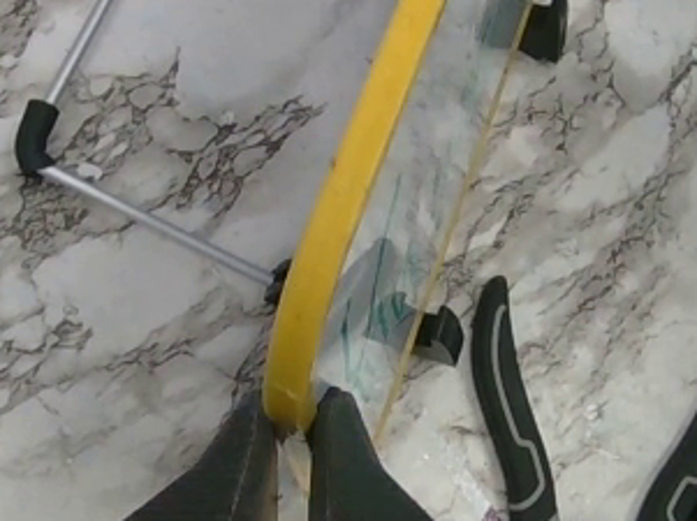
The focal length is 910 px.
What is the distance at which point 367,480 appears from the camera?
0.337 ft

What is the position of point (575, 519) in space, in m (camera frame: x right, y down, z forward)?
(0.088, 0.101, 0.350)

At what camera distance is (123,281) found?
12.33 inches

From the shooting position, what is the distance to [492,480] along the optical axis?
0.342 m

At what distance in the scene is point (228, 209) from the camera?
0.331 metres

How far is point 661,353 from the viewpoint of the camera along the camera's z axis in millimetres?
380

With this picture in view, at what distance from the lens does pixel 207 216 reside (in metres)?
0.328

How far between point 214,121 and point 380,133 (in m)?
0.230

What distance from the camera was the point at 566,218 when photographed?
14.90 inches

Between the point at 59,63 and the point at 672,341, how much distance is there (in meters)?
0.268

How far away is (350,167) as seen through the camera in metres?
0.114

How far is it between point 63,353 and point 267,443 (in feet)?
0.661

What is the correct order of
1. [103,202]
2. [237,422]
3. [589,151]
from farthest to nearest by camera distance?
1. [589,151]
2. [103,202]
3. [237,422]

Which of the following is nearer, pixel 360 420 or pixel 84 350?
pixel 360 420

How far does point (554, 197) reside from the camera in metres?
0.379

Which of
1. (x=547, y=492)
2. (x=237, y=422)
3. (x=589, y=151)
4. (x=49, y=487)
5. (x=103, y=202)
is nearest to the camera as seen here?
(x=237, y=422)

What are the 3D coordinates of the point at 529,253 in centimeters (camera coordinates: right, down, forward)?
(7.3, -0.3, 36.9)

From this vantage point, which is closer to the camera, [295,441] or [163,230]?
[295,441]

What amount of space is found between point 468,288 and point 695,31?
6.91 inches

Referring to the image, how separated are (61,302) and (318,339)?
0.697ft

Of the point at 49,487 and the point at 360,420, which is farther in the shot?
the point at 49,487

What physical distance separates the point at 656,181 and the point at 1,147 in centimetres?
26.8

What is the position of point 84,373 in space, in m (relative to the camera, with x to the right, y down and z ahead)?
(-0.089, 0.038, 0.303)
